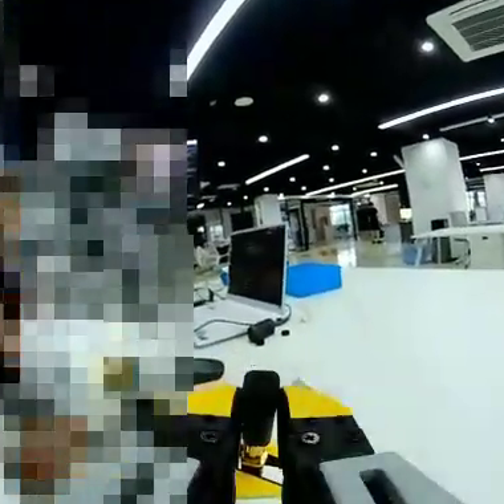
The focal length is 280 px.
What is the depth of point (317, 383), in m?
0.412
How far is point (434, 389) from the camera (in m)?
0.320
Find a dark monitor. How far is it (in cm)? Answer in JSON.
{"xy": [259, 250], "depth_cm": 84.5}
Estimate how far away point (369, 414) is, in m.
0.304
